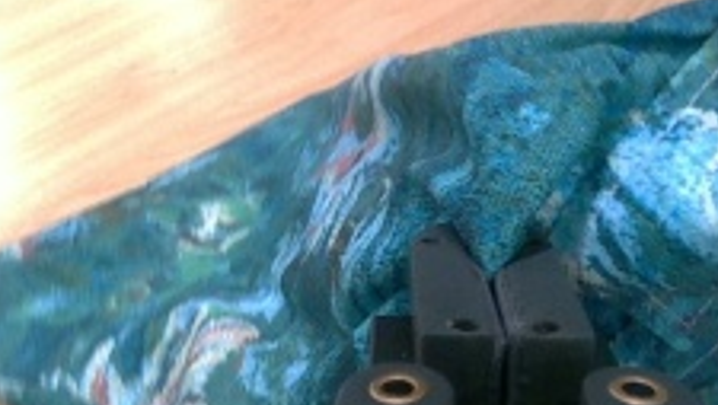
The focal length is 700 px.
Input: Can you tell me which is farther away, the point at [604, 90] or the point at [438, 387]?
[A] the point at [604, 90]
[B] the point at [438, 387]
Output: A
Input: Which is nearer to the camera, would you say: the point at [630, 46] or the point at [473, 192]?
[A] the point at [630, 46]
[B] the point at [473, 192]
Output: B
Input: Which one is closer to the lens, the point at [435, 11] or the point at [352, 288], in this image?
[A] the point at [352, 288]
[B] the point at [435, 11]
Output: A
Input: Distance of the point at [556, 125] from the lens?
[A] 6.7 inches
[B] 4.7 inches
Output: B
